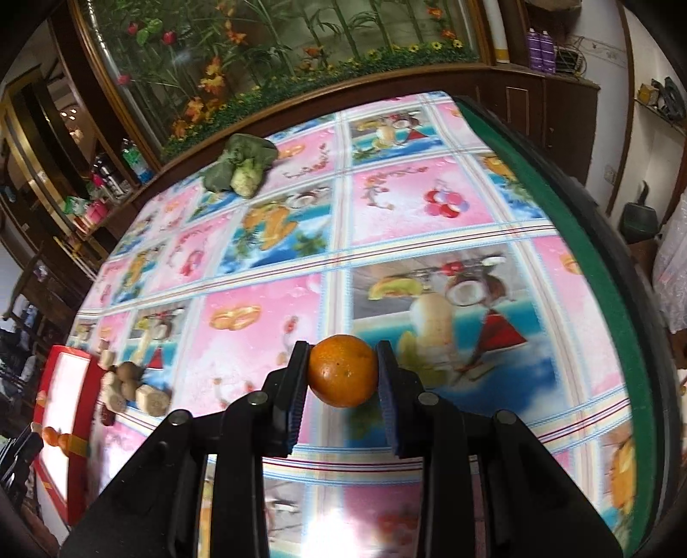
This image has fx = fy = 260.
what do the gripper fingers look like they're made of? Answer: They look like black plastic.
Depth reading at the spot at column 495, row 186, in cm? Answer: Roughly 21.0 centimeters from the viewpoint.
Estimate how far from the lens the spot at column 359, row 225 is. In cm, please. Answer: Somewhere near 23.0 centimeters.
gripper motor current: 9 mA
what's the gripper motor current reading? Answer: The gripper motor current reads 9 mA.
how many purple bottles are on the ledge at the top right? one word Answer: Two
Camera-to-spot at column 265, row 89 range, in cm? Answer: 94.9 centimeters from the camera.
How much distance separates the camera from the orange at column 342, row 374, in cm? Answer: 10.2 centimeters or so.
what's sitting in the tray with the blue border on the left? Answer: The tray's border is red, not blue, and it has some small round orange items in it.
